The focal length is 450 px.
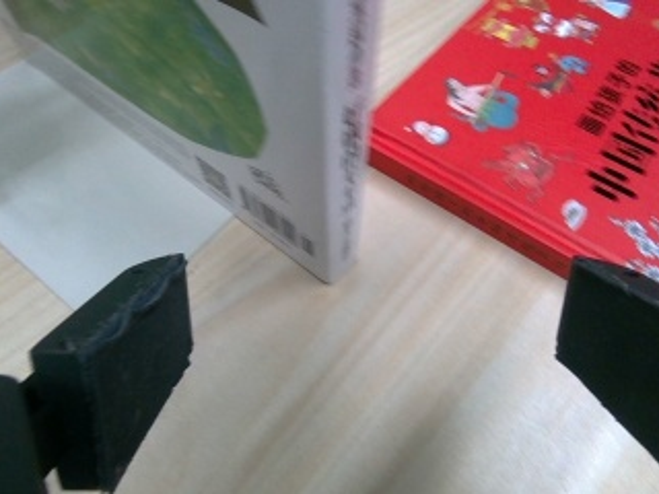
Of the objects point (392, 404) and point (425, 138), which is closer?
point (392, 404)

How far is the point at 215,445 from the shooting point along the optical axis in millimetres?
125

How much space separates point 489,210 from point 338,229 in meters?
0.06

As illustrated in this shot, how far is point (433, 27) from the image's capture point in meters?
0.23

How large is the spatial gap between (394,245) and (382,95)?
7.8 cm

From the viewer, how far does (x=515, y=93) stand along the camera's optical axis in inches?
7.30

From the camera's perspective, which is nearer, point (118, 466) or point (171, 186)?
point (118, 466)

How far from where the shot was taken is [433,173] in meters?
0.16

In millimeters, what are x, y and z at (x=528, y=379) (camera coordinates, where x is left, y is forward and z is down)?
(-61, 136, 41)

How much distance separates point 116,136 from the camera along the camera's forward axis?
182 millimetres

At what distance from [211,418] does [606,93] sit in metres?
0.20

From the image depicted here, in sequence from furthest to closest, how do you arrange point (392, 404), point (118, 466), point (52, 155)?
point (52, 155)
point (392, 404)
point (118, 466)

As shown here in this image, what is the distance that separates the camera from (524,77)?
7.52 inches

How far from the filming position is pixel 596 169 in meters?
0.17

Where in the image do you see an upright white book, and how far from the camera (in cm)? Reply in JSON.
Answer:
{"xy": [332, 134], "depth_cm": 9.5}

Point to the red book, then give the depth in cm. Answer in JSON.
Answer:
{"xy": [622, 124], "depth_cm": 17.7}

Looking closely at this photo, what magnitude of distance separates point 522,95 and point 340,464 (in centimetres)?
15.8

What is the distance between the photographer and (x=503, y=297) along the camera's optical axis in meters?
0.15

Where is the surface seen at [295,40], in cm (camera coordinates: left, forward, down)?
(0.6, 8.0, -3.7)
